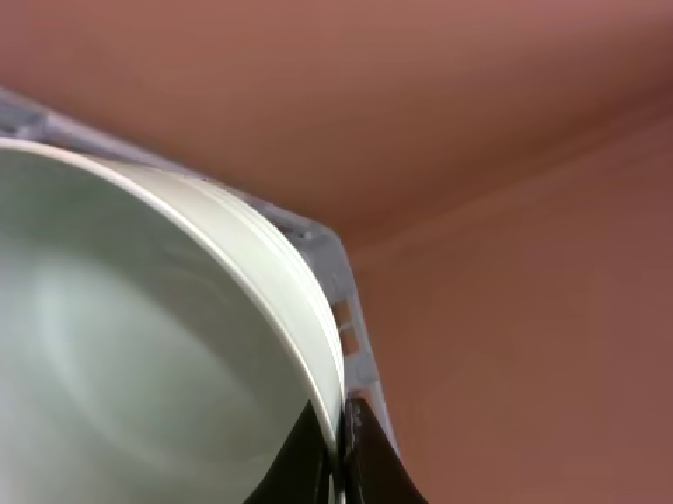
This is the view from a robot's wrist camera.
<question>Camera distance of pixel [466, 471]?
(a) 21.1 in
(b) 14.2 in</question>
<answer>a</answer>
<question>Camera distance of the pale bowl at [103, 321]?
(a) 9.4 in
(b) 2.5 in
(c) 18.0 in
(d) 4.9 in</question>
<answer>d</answer>
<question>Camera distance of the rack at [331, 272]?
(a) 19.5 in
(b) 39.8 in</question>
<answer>a</answer>
